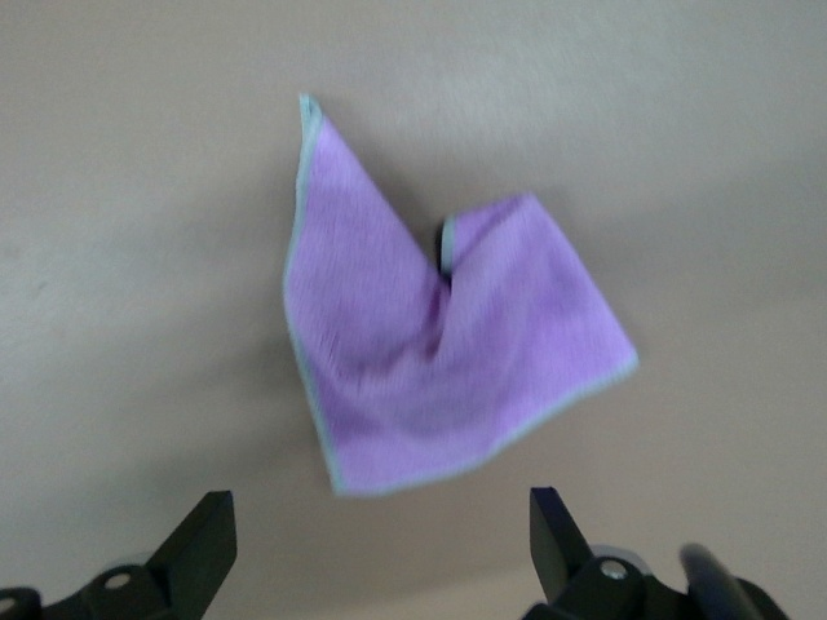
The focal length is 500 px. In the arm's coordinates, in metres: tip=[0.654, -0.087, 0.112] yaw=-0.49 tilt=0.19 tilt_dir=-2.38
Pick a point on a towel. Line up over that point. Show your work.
Towel: at (432, 364)
Where the gripper would land: (407, 358)
Offset right in the picture: about 0.014 m
Offset up in the picture: about -0.004 m
Picture right, in the arm's axes = (cos(yaw), sin(yaw)) = (cos(-0.49), sin(-0.49)) = (0.882, -0.471)
Picture up, in the arm's axes = (-sin(yaw), cos(yaw)) = (0.471, 0.882)
Move = offset right * picture right + offset up * picture up = 0.014 * (0.882, -0.471) + (-0.004) * (0.471, 0.882) = (0.010, -0.010) m
New position = tip + move = (0.654, -0.087) + (0.010, -0.010) = (0.664, -0.097) m
Distance to move = sqrt(0.010^2 + (-0.010)^2) = 0.014 m
Lined up before the move (within 0.02 m)? 0.014 < 0.02, so yes
